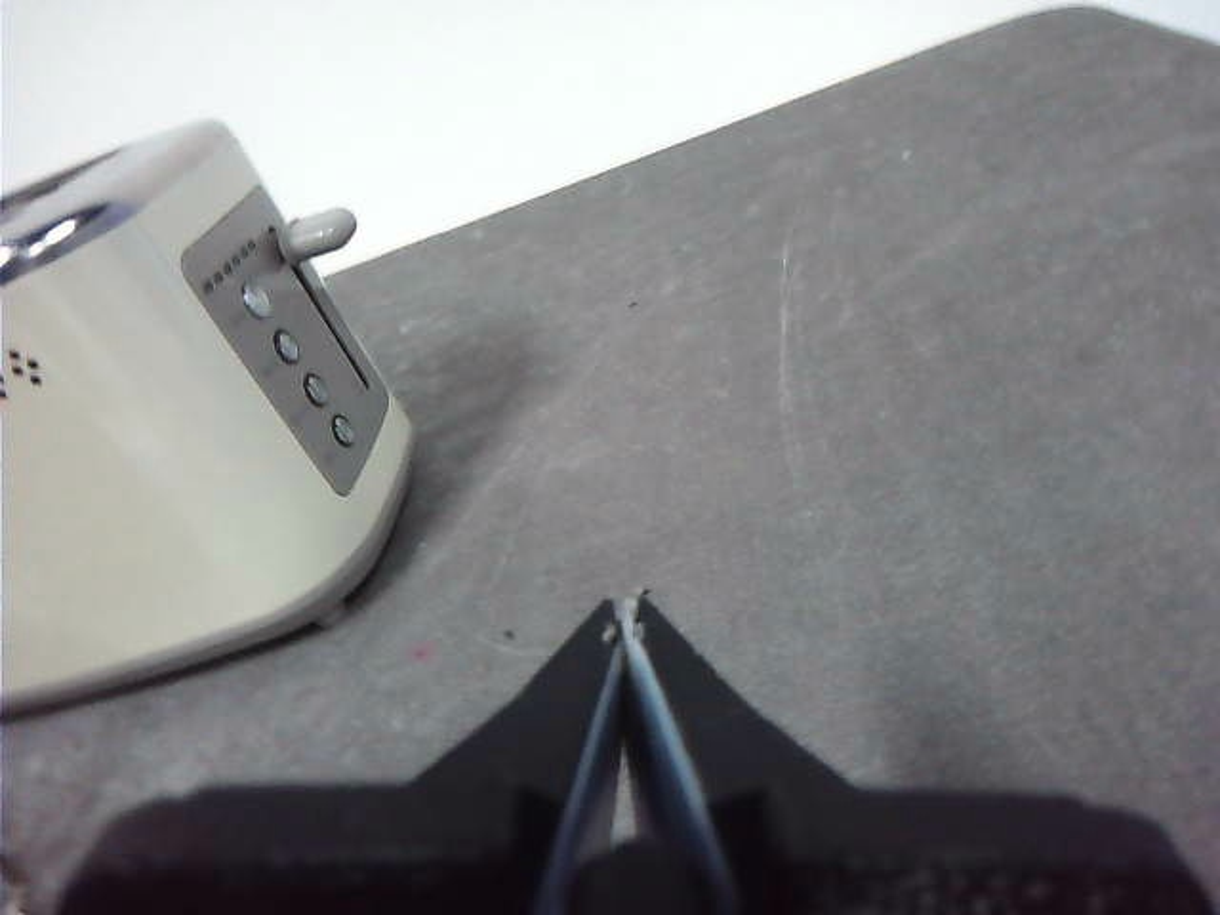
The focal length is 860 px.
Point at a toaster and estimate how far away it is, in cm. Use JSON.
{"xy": [210, 439], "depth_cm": 31.1}
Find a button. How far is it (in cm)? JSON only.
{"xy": [286, 344], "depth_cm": 34.4}
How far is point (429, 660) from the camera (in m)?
0.328
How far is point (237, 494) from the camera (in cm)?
32.1
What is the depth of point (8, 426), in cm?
29.0
